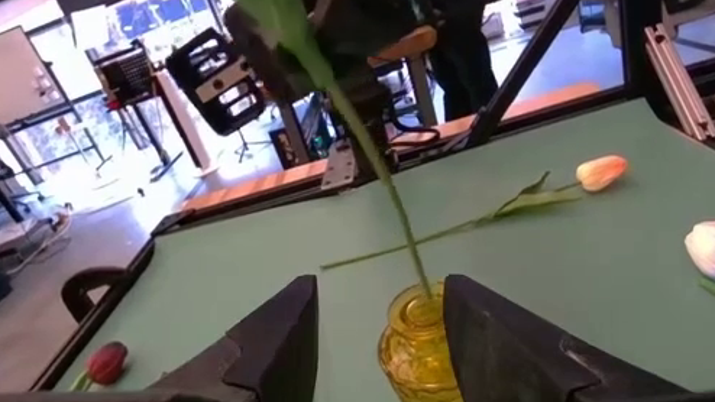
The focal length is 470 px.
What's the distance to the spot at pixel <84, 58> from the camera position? 3.69m.
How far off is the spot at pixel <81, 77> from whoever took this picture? 3.73m.
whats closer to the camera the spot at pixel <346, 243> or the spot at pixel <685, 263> The spot at pixel <685, 263>.
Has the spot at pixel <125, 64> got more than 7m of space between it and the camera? No.
